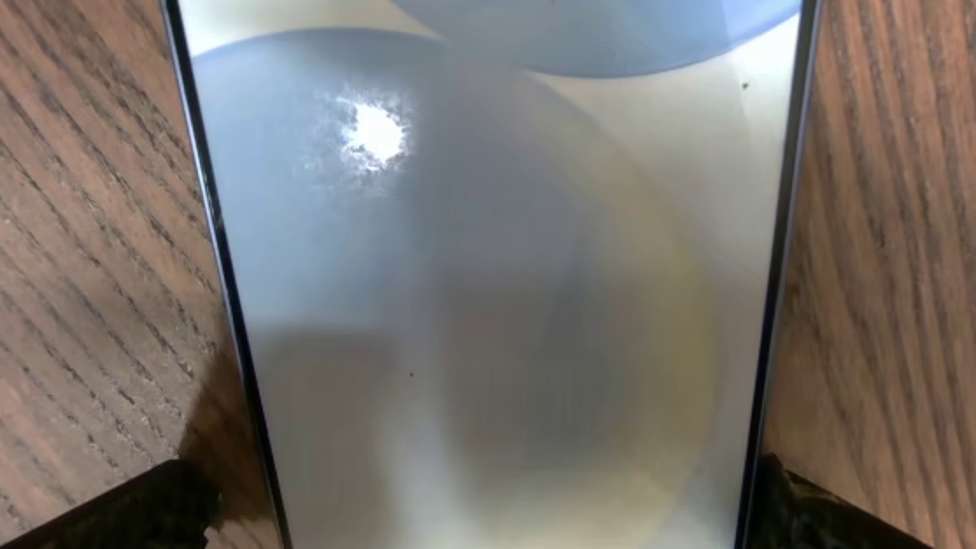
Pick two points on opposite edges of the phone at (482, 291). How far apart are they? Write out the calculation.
Physical size ≈ 8.2 cm
Edges: (225, 291), (778, 291)
Size in pixels = 778 − 225 = 553 px
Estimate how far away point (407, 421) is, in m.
0.088
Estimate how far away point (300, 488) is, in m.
0.092
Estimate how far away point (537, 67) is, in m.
0.072
